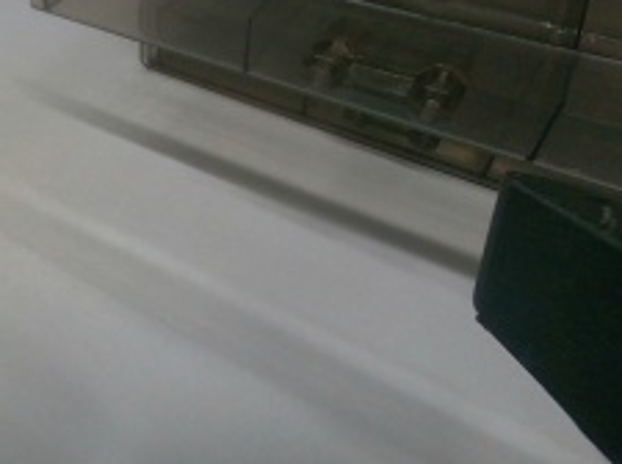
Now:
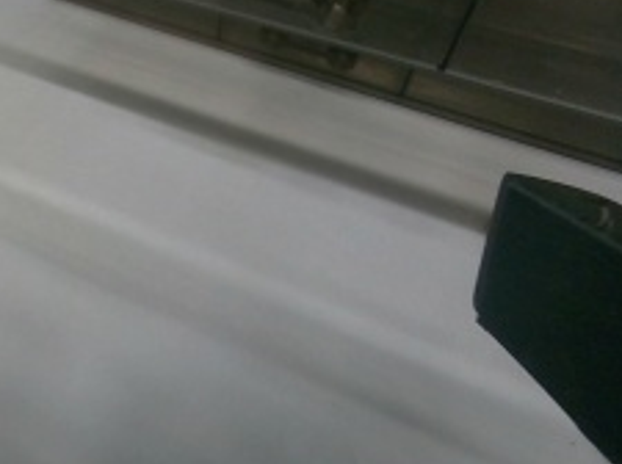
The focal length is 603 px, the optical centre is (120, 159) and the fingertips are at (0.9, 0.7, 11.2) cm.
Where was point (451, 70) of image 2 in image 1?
[539, 161]
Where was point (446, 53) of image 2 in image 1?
[535, 146]
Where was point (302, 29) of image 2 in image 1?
[394, 116]
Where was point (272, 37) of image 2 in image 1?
[356, 116]
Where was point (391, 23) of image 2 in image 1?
[479, 113]
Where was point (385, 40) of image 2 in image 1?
[473, 129]
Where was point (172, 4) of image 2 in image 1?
[269, 85]
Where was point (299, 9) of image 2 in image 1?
[397, 101]
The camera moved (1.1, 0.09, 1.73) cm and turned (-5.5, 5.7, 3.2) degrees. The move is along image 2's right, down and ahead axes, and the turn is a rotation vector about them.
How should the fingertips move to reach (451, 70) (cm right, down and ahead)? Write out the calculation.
Match in image 1: (539, 161)
Lens distortion: small
Without the rotation = (539, 161) rotated by (5.5, -5.7, -3.2) degrees = (456, 84)
Parallax in y = 84 - 70 = 14 px
Pixels from centre = 84 - 159 = -75 px
Depth = (focal length * move down - pixels from centre * move ahead) / parallax = (603 * 0.09 - (-75) * 1.73) / 14 = (54.27 - (-129.75)) / 14 = 184.02 / 14 = 13.1 cm
Right of the camera = (x - centre x) * depth / focal length = (451 - 120) * 13.1 / 603 = 7.2 cm
Down from the camera = (y - centre y) * depth / focal length = (70 - 159) * 13.1 / 603 = -1.9 cm
From the fingertips = (right, down, depth) - fingertips = (7.2, -1.9, 13.1) - (0.9, 0.7, 11.2) = (6.3, -2.6, 1.9) cm
Between the fingers? no
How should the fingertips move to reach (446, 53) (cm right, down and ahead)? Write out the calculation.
Match in image 1: (535, 146)
Lens distortion: small
Without the rotation = (535, 146) rotated by (5.5, -5.7, -3.2) degrees = (452, 70)
Parallax in y = 70 - 53 = 17 px
Pixels from centre = 70 - 159 = -89 px
Depth = (focal length * move down - pixels from centre * move ahead) / parallax = (603 * 0.09 - (-89) * 1.73) / 17 = (54.27 - (-153.97)) / 17 = 208.24 / 17 = 12.2 cm
Right of the camera = (x - centre x) * depth / focal length = (446 - 120) * 12.2 / 603 = 6.6 cm
Down from the camera = (y - centre y) * depth / focal length = (53 - 159) * 12.2 / 603 = -2.1 cm
From the fingertips = (right, down, depth) - fingertips = (6.6, -2.1, 12.2) - (0.9, 0.7, 11.2) = (5.7, -2.8, 1.0) cm
Between the fingers? no
